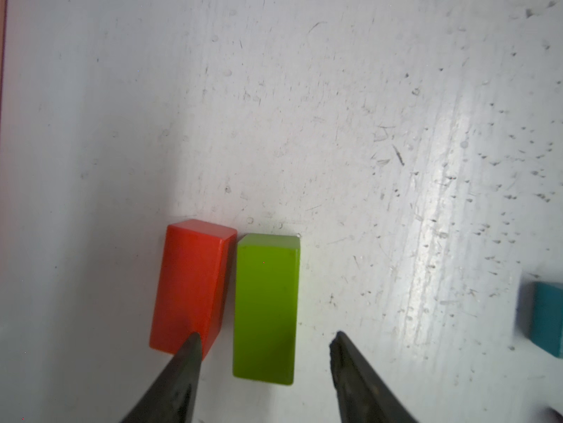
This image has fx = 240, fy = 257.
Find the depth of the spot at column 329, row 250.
The z-distance from the camera to the spot at column 329, row 250 is 0.136 m.
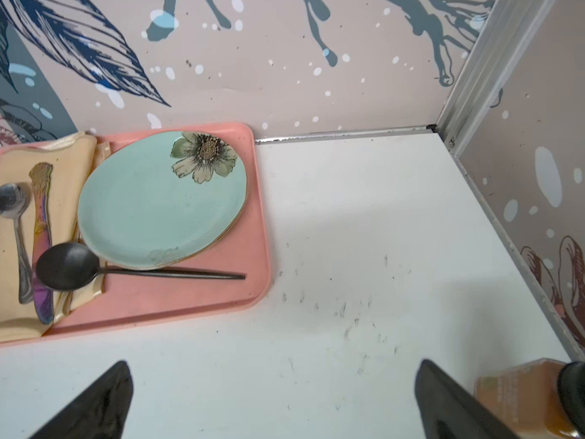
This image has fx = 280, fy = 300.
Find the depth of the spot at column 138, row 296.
The z-distance from the camera to the spot at column 138, row 296 is 0.282 m.
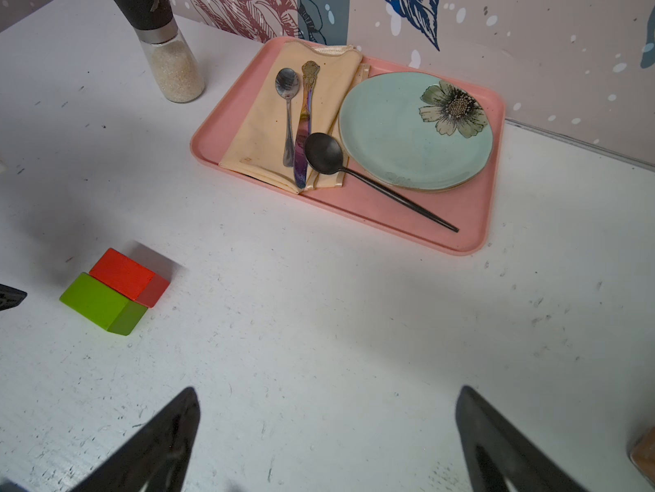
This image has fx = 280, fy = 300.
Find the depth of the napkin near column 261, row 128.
The z-distance from the camera to the napkin near column 261, row 128 is 0.369 m.
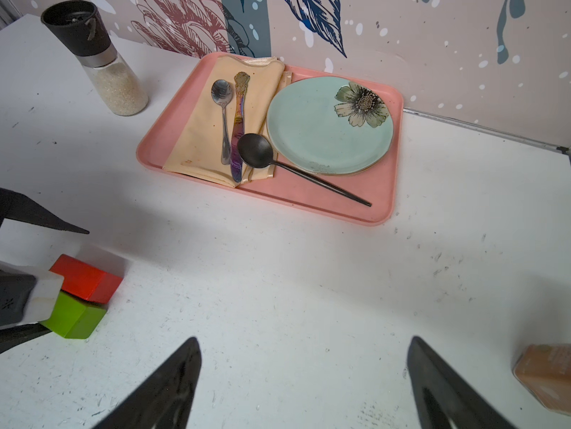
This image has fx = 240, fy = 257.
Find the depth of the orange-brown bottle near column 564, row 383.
The z-distance from the camera to the orange-brown bottle near column 564, row 383 is 0.186 m.
